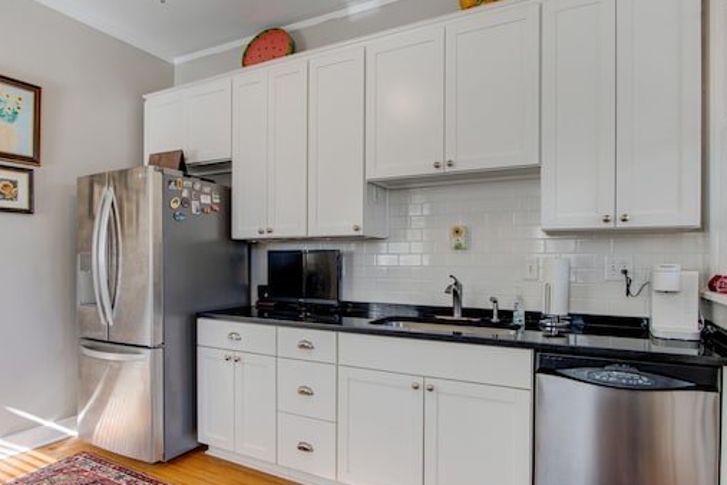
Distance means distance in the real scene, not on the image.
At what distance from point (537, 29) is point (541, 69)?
197mm

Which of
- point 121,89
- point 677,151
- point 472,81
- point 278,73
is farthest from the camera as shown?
point 121,89

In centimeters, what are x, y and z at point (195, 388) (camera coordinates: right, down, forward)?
(-109, 95, 283)

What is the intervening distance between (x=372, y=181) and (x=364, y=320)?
0.82 m

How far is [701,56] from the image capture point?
202 cm

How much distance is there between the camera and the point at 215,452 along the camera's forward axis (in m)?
2.76

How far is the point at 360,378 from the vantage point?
2.21 metres

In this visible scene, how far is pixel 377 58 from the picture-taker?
2.60 m

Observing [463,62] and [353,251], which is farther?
[353,251]

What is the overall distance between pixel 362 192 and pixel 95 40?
2461mm

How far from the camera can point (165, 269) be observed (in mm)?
2652

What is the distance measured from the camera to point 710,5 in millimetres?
2044

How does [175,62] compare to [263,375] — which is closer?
[263,375]

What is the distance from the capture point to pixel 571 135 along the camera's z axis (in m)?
2.13

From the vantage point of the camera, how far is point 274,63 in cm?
294

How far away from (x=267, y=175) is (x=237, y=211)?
13.6 inches

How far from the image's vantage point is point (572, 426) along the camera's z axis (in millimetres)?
1729

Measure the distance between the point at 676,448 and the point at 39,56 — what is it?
418cm

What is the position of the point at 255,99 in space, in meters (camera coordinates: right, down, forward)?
(-0.72, -0.95, 3.01)

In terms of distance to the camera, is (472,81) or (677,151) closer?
(677,151)

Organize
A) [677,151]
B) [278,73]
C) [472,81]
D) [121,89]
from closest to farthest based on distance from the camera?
[677,151], [472,81], [278,73], [121,89]

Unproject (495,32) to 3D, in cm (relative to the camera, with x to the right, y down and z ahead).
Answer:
(67, -107, 230)

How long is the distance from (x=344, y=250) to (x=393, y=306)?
0.52m
